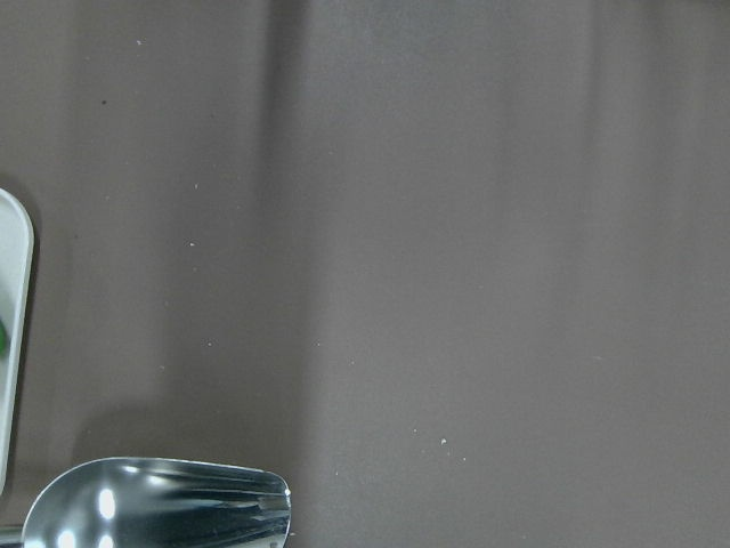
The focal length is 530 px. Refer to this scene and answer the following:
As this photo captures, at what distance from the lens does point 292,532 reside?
0.340 meters

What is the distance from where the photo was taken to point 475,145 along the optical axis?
32.8cm

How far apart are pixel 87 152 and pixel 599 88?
32.3 centimetres

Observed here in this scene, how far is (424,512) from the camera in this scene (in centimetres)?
33.7

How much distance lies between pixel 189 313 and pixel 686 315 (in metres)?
0.312

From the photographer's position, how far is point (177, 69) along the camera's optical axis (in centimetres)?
33.0

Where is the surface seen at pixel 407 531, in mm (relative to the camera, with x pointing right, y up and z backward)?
(26, -166, -338)

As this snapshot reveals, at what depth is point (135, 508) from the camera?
1.054 feet

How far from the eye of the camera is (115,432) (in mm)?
339

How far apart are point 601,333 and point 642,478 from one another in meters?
0.096

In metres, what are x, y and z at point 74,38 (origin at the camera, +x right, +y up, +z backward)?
(-0.184, 0.147, -0.331)

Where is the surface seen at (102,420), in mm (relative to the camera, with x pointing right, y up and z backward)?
(-170, -96, -339)

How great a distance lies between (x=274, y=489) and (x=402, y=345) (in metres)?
0.121

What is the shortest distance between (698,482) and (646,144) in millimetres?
216

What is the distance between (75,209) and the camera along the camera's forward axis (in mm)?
335

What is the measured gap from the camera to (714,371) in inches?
12.99

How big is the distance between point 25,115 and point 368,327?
0.839 feet

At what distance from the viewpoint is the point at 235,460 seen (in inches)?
13.31
